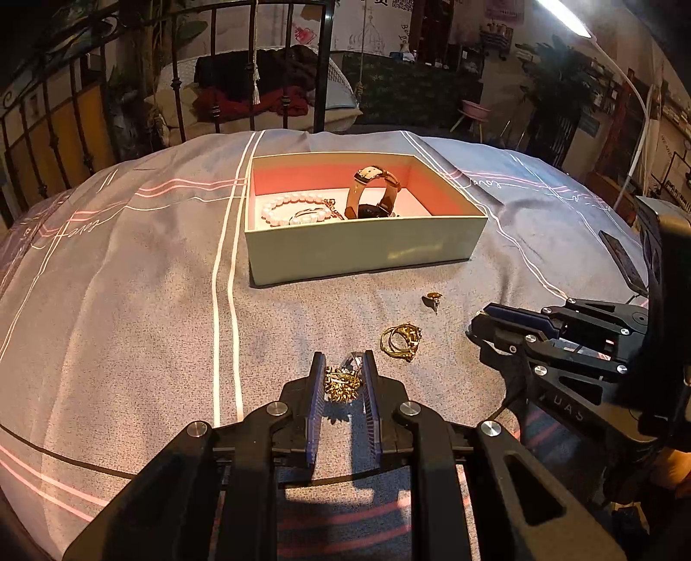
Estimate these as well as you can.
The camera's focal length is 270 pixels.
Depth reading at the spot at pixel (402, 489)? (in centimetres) 10.0
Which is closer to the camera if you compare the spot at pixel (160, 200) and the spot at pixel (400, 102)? spot at pixel (160, 200)
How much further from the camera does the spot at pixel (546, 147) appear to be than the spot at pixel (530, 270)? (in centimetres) 153.9
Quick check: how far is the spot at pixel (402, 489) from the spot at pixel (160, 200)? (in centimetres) 36.5
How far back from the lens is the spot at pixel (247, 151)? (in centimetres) 35.3
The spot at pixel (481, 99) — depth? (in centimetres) 227.7
